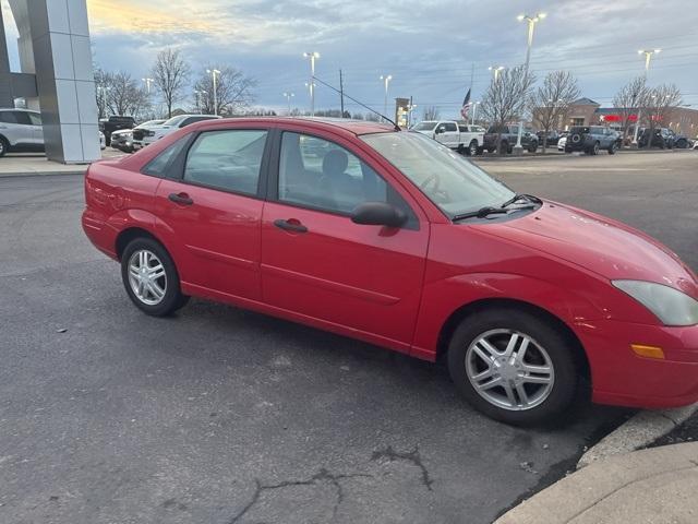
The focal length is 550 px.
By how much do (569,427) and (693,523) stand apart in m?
0.89

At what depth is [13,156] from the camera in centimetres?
2297

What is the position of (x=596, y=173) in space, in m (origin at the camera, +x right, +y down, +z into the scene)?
(9.47, -3.41, 21.25)

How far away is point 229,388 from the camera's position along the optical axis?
3.49 m

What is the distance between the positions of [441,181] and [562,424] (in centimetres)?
166

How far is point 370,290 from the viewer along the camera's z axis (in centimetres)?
338

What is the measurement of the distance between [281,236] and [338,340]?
1036 millimetres

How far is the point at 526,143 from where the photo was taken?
39531 millimetres

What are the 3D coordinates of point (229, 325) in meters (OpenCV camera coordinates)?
(-0.97, 0.52, 4.51)

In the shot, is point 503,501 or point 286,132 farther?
point 286,132

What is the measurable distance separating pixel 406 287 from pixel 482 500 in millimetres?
1216

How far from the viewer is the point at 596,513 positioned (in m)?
2.36

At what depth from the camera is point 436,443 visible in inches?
117

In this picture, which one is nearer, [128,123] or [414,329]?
[414,329]

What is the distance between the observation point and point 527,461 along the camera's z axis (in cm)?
285

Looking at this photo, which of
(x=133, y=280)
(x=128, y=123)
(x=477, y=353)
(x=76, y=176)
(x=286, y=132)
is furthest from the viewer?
(x=128, y=123)

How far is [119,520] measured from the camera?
7.71 ft

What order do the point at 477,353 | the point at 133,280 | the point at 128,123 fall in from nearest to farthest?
the point at 477,353
the point at 133,280
the point at 128,123

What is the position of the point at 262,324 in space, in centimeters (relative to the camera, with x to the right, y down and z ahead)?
(-71, 51, 455)

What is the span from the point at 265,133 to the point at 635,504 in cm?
312

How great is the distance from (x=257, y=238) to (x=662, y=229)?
7.40 m

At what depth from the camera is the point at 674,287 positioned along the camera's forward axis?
2.92 meters

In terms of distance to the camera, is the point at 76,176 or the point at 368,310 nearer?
the point at 368,310
